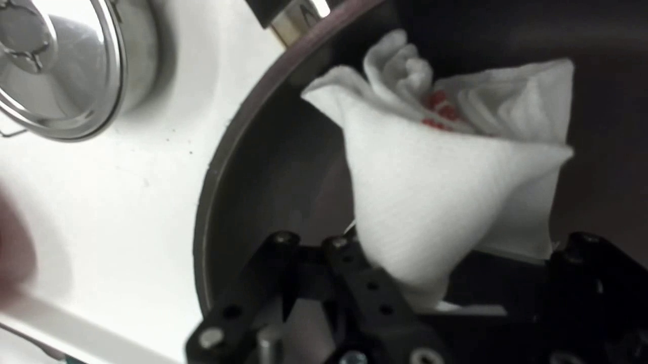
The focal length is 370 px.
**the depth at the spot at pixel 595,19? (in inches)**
Estimated at 5.4 inches.

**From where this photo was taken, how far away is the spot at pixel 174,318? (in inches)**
About 11.6 inches from the camera.

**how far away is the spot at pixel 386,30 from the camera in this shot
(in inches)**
That's 5.5 inches.

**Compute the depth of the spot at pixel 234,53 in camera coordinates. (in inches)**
Approximately 7.4 inches.

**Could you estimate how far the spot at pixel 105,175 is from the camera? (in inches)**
Close to 9.9 inches.

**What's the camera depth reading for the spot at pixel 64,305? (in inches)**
13.0 inches.

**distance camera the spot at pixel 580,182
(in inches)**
Roughly 6.7 inches from the viewpoint.

